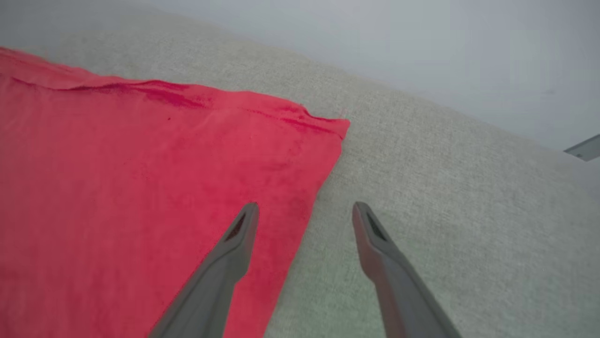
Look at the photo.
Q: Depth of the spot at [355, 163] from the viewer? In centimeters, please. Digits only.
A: 20.2
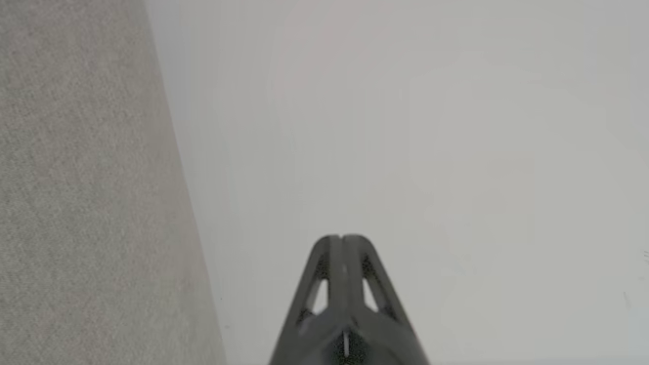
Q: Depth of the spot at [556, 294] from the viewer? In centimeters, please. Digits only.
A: 68.6
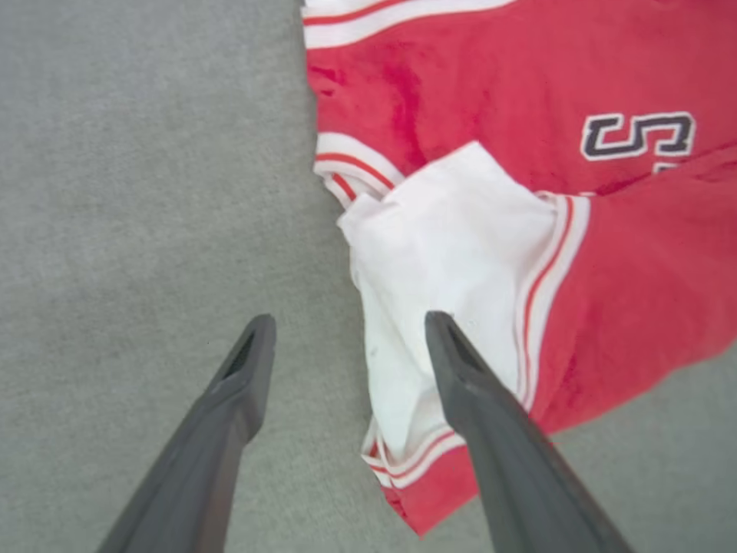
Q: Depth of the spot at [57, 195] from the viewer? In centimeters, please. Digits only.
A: 18.5
